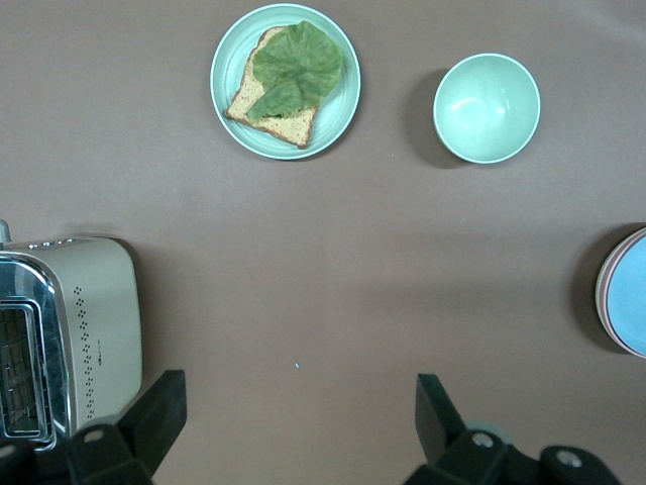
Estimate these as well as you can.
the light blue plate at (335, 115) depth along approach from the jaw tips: 39.0 centimetres
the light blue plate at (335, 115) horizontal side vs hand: right
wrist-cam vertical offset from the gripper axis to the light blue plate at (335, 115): 20.8 centimetres up
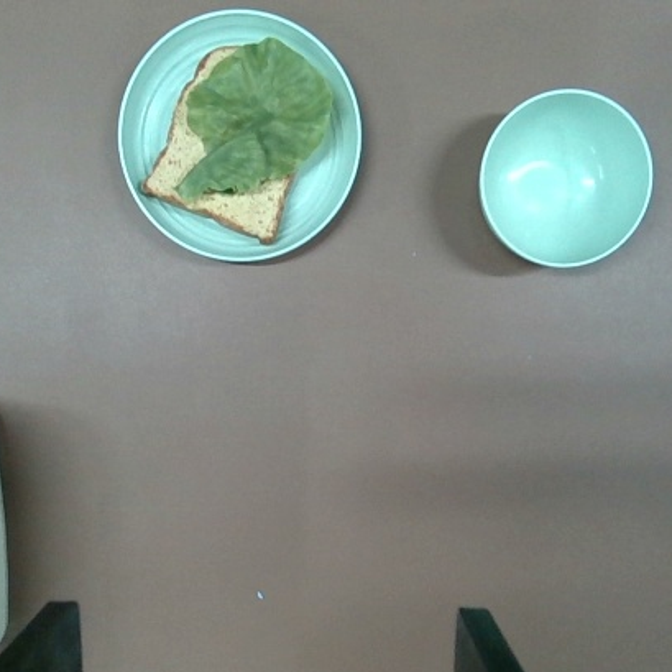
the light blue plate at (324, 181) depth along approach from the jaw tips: 39.1 centimetres
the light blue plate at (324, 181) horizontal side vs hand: right
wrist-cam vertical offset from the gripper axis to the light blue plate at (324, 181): 21.4 centimetres up
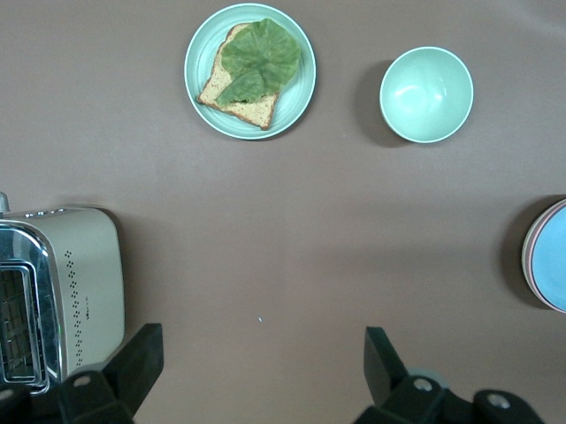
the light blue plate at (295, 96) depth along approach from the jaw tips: 38.8 centimetres
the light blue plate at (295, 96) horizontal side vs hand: right
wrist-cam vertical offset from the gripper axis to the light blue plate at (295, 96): 21.5 centimetres up
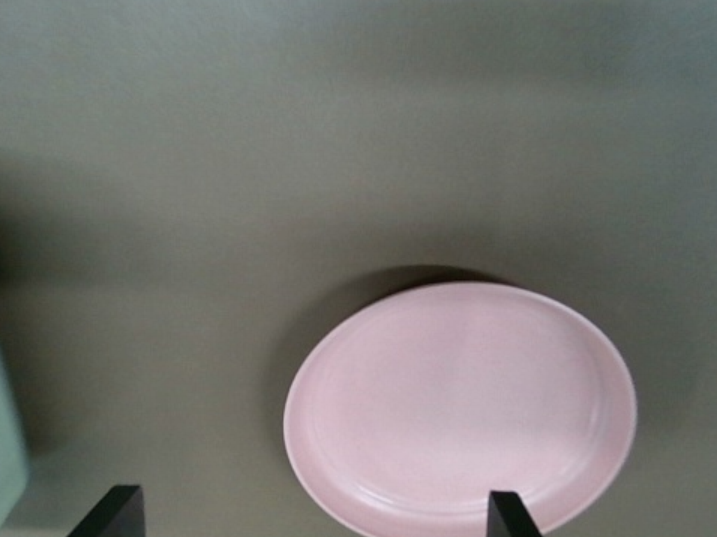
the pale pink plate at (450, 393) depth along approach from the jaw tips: 17.8 centimetres
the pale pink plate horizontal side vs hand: right
